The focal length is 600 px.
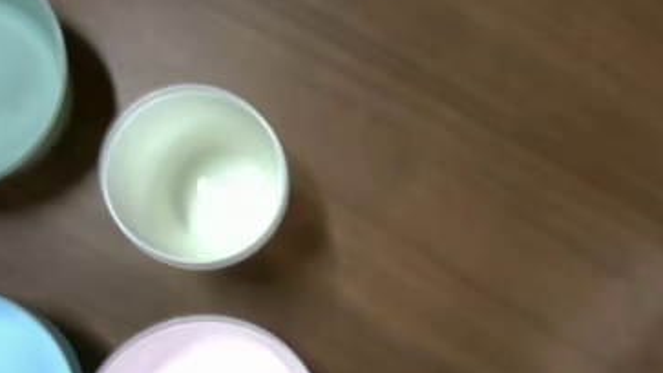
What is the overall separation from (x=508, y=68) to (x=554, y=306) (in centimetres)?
14.8

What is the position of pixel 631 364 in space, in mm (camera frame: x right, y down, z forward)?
(188, 111, 350)

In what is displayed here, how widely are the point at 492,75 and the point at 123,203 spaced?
0.224m

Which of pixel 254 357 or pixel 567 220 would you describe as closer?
pixel 254 357

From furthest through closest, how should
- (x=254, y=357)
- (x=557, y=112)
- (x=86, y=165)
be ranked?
(x=557, y=112)
(x=86, y=165)
(x=254, y=357)

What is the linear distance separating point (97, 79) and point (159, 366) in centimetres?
16.2

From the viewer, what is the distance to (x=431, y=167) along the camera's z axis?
13.91 inches

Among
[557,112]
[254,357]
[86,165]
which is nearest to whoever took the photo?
[254,357]

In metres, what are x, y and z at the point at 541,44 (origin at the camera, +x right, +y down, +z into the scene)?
(0.130, -0.087, 0.366)

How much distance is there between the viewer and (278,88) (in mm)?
352

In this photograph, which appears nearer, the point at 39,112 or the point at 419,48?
the point at 39,112

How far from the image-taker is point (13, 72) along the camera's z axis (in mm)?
336

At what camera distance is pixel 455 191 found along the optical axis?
0.353 meters

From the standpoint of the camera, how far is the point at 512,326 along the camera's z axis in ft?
1.137

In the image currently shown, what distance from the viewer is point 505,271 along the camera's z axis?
1.148ft

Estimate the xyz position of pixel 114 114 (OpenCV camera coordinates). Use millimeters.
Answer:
(-120, -39, 344)

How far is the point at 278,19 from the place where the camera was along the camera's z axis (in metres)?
0.356

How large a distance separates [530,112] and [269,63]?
16.0cm

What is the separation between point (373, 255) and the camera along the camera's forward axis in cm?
34.5

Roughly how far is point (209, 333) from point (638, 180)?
0.274 meters

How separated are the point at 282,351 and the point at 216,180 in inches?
4.23

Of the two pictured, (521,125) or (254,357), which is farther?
(521,125)

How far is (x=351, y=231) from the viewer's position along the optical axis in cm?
34.6
